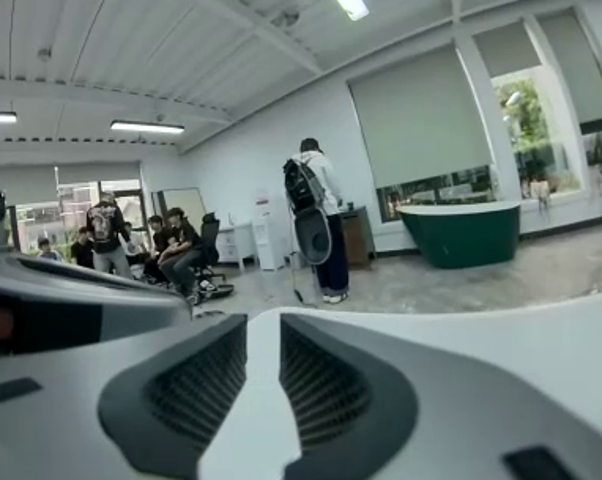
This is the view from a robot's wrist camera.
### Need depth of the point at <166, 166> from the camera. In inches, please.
About 178.4 inches.

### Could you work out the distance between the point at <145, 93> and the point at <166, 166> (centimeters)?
It's about 232.1 centimeters.

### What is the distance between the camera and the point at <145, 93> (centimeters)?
The depth is 241.2 centimeters.

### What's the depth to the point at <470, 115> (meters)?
That's 2.474 meters.

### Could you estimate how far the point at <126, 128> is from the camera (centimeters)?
That's 252.1 centimeters.

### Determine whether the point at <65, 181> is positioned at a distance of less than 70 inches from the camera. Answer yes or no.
no

